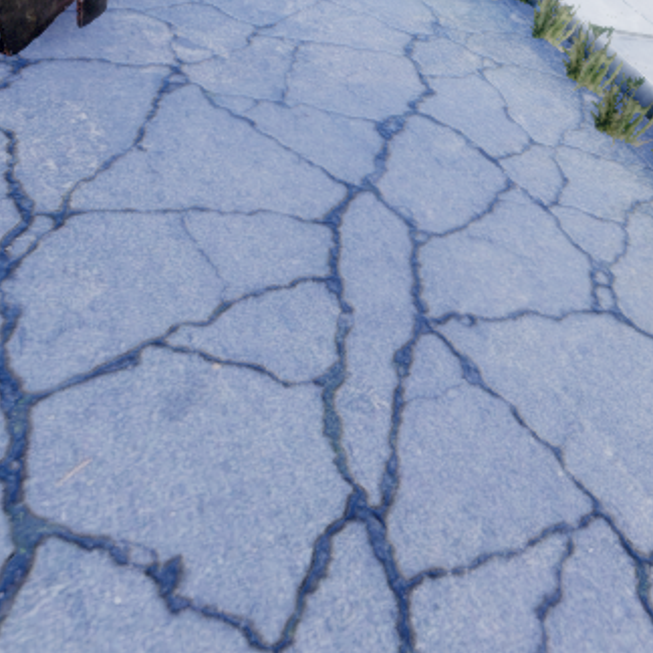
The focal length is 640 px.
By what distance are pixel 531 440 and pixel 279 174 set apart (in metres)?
1.22

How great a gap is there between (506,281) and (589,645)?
107 centimetres

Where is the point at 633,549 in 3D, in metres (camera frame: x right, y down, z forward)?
(0.77, 0.54, 1.62)

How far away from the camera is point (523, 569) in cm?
155

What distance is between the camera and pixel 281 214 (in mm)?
2142

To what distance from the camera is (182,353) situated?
1.76 metres

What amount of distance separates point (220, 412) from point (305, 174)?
3.22ft

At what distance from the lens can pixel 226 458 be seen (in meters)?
1.61

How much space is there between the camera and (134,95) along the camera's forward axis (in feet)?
7.87

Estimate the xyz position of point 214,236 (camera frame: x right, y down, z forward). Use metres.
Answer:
(-0.33, -0.28, 2.03)

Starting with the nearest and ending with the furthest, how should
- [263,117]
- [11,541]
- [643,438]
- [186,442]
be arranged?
[11,541]
[186,442]
[643,438]
[263,117]

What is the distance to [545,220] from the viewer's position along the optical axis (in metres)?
2.39

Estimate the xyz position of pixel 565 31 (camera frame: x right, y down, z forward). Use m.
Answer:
(1.47, -1.82, 3.57)

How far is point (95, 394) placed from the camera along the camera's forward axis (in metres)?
1.65

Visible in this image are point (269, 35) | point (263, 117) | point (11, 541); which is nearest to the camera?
point (11, 541)

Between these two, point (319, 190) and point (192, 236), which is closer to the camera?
point (192, 236)

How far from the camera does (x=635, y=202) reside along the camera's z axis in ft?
8.51

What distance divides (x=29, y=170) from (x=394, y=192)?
116 centimetres

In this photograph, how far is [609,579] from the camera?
61.5 inches

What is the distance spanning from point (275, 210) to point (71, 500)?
3.37 ft

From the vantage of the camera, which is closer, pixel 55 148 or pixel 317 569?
pixel 317 569

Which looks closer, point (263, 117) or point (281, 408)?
point (281, 408)

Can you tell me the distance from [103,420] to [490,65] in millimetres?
2583
